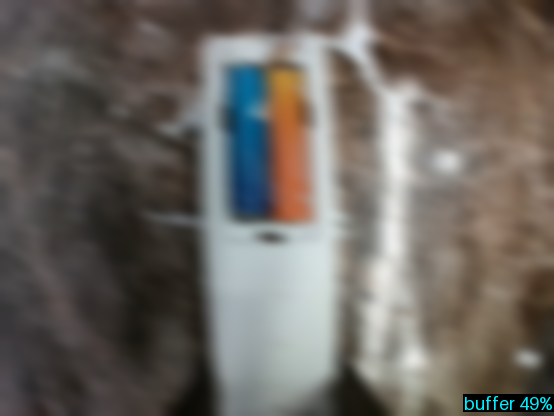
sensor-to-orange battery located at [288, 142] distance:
7.6 centimeters
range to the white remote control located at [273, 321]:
7.4 centimeters
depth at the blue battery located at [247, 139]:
7.6 centimeters
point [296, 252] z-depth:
7.5 centimeters
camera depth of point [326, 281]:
7.5 centimeters
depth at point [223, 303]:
7.4 centimeters
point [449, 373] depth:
9.3 centimeters
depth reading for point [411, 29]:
9.6 centimeters
